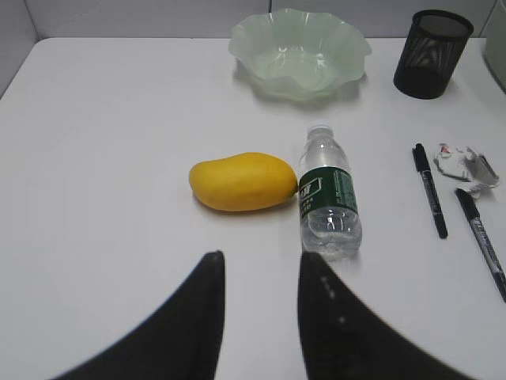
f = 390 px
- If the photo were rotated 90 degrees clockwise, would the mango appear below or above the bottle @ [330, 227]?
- Above
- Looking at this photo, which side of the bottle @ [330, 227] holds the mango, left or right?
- Left
